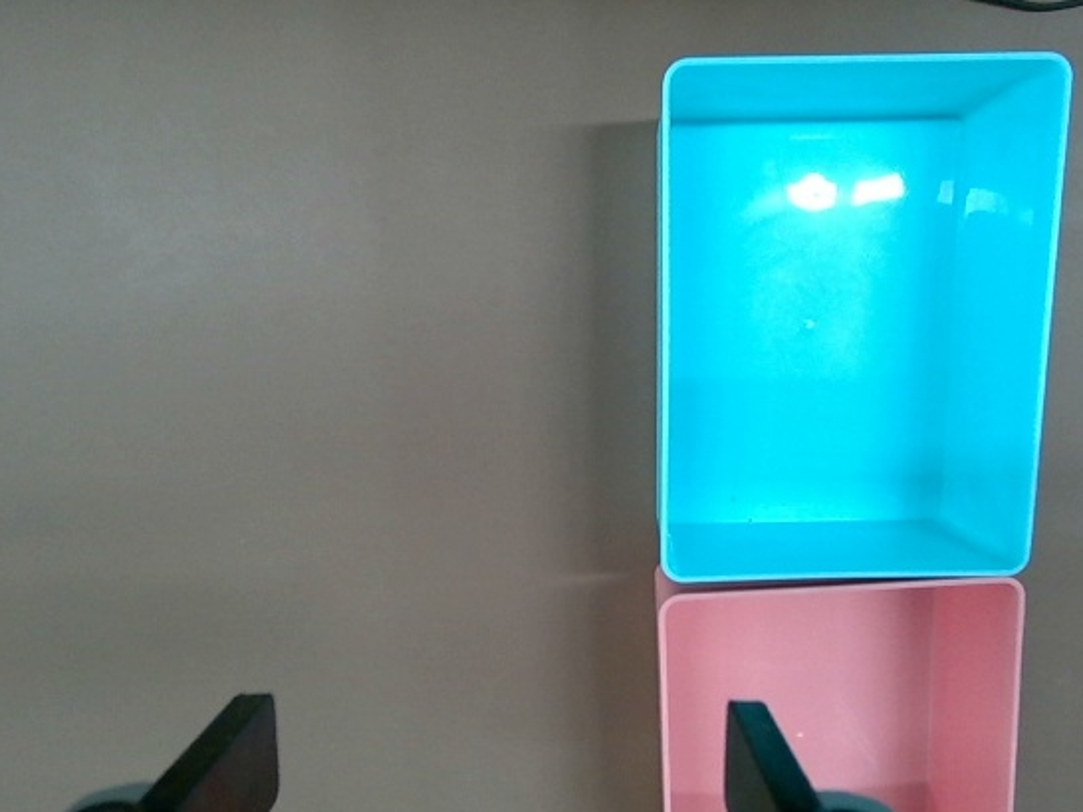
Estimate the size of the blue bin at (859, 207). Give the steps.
True span ~ 32.3 cm
Edges: (862, 575), (866, 55)
Apparent span = sqrt((866 - 862)**2 + (575 - 55)**2) = 520 px
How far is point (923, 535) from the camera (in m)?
0.564
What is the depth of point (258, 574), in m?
0.603
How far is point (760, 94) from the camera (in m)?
0.500
